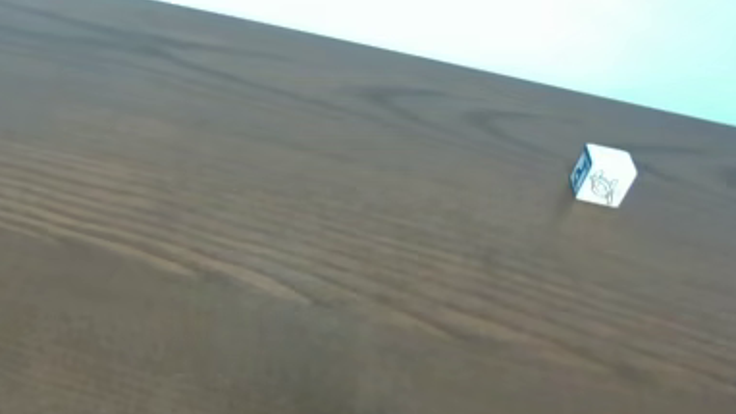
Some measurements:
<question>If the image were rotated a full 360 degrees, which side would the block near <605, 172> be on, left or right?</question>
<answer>right</answer>
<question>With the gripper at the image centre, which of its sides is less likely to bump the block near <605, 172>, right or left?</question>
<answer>left</answer>
